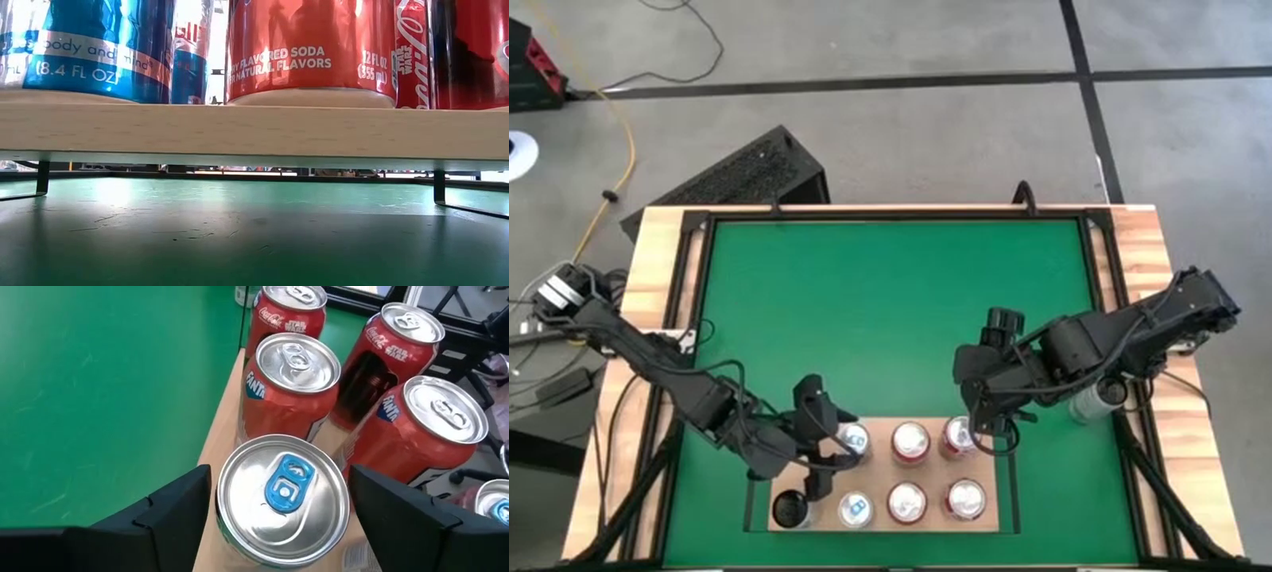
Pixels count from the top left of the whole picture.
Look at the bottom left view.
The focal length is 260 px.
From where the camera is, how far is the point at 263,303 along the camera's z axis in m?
0.208

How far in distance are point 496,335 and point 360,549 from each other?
25.11 inches

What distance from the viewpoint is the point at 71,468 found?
26.9 cm

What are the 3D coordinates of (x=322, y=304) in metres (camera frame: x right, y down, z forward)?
(0.054, -0.104, 0.210)

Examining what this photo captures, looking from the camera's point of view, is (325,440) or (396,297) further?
(396,297)

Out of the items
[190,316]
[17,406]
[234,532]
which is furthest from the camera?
[190,316]

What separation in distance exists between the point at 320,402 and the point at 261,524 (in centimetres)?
8.7

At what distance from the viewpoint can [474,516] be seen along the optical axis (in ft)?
0.205

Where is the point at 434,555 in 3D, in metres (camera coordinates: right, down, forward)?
(0.043, 0.030, 0.062)

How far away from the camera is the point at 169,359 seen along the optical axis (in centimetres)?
38.1

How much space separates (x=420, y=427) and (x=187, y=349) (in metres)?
0.344

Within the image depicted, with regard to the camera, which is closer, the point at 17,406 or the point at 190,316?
the point at 17,406

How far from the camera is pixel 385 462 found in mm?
177

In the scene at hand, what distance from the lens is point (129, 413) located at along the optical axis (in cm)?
31.9

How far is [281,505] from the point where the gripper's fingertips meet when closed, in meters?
0.012

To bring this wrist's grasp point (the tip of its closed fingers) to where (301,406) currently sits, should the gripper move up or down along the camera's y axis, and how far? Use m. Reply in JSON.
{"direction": "up", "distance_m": 0.034}

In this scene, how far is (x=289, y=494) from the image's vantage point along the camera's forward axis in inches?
4.18

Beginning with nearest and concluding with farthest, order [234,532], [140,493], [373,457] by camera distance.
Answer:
1. [234,532]
2. [373,457]
3. [140,493]

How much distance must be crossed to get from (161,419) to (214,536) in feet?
0.553

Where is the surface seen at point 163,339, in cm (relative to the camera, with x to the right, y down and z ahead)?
(-14.6, -14.5, 40.4)

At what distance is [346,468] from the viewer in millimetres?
213

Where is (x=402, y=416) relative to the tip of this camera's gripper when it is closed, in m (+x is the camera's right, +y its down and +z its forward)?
(0.081, -0.028, 0.050)

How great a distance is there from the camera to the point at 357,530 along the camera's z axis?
0.233 meters

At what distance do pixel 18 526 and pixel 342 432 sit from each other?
0.333 meters

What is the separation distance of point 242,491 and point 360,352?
18.6 cm

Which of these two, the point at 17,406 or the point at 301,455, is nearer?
the point at 301,455

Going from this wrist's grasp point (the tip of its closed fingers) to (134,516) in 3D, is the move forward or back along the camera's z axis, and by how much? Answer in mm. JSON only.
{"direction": "back", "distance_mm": 46}
